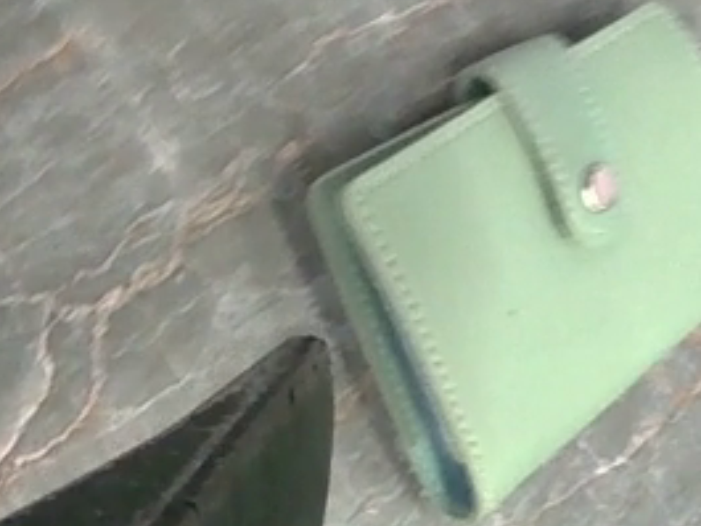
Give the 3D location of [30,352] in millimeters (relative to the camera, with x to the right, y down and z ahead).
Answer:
(-50, 14, 193)

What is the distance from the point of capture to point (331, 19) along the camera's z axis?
221mm

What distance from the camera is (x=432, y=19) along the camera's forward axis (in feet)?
0.77

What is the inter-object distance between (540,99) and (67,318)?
0.10 metres

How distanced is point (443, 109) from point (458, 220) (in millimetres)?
32

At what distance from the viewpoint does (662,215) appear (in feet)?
0.82

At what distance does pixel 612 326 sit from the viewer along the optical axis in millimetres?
241

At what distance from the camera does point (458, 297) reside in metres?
0.21

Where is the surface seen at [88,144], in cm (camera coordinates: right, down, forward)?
(-4.2, -2.0, 19.7)

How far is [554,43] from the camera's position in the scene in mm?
234

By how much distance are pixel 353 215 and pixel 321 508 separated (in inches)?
2.92

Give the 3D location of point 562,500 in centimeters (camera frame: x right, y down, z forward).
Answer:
(4.9, 5.5, 26.1)

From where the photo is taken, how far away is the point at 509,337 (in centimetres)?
22.3

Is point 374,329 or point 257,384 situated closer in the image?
point 257,384

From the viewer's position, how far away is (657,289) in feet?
0.82

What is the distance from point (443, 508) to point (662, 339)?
6.4cm

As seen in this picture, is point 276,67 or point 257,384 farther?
point 276,67

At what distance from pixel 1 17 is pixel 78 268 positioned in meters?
0.04

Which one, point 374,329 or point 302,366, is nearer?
point 302,366

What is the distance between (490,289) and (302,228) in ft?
0.12

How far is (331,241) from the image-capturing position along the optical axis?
218 millimetres
